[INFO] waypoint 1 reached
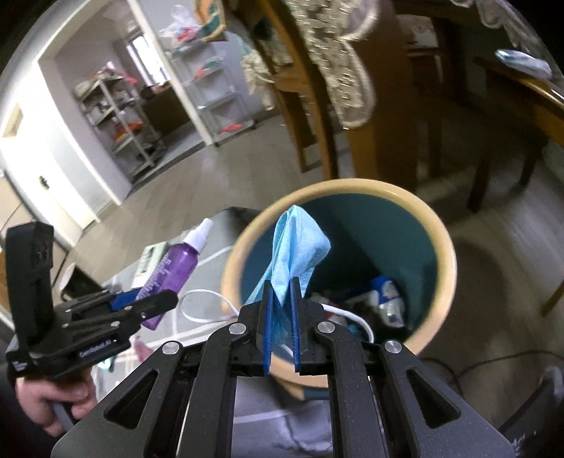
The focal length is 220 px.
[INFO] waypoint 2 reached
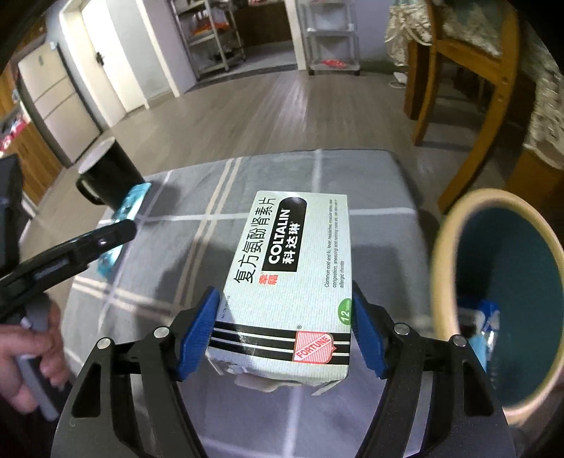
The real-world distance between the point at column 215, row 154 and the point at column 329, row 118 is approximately 475 mm.
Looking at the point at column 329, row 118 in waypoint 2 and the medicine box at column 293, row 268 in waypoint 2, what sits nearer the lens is the medicine box at column 293, row 268 in waypoint 2.
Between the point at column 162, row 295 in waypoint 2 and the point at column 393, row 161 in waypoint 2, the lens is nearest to the point at column 162, row 295 in waypoint 2.
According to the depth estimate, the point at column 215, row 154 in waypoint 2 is 764 mm from the camera.
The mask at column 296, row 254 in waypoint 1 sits 128 mm from the camera.
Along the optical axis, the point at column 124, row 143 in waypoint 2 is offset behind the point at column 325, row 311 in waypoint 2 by 1119 mm.
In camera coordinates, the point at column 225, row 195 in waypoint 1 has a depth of 943 mm.
